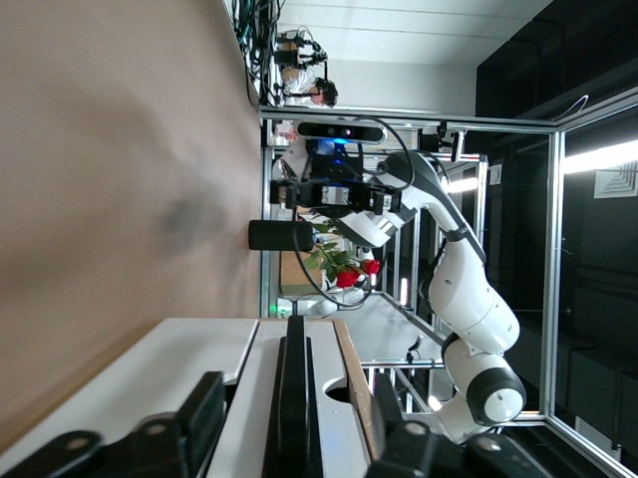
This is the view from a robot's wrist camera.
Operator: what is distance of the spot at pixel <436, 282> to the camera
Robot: Somewhere near 69.5 centimeters.
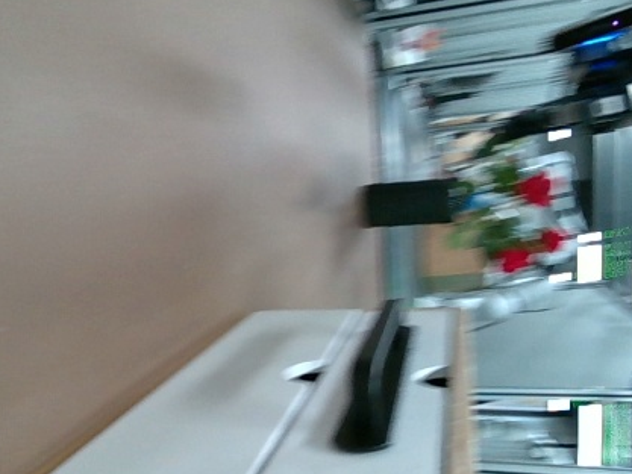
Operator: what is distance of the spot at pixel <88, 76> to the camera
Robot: Somewhere near 34.1 centimeters.
